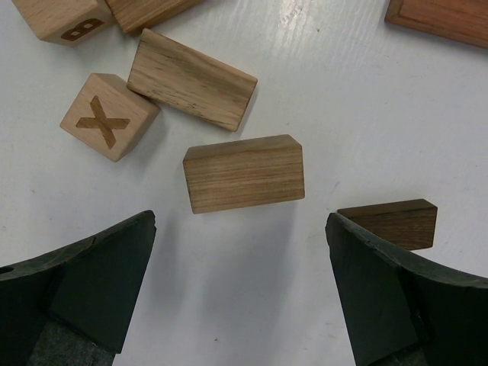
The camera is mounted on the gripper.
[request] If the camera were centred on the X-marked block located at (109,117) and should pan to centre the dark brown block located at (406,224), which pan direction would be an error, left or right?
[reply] left
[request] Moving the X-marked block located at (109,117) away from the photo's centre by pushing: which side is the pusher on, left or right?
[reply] right
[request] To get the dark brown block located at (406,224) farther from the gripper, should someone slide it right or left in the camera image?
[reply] right
